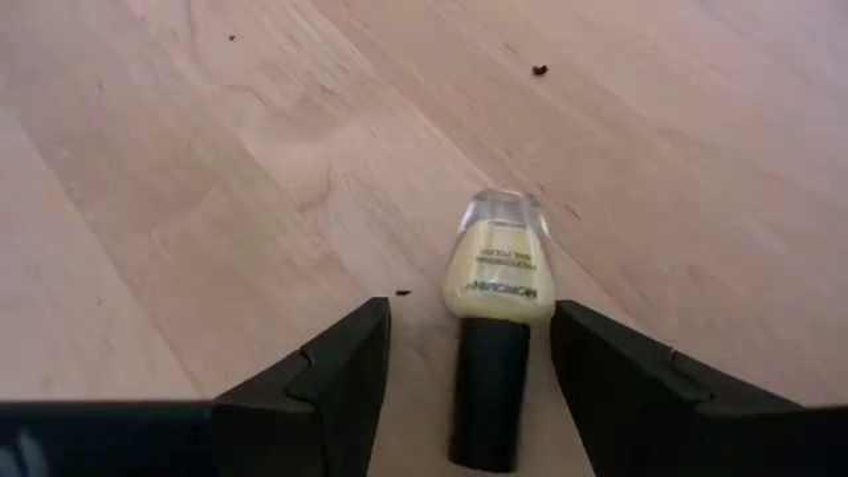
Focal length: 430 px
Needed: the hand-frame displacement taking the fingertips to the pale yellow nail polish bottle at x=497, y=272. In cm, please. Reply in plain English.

The displacement from the fingertips to the pale yellow nail polish bottle at x=497, y=272 in the end-effector frame is 0.5 cm right, 1.6 cm up and 1.0 cm back.

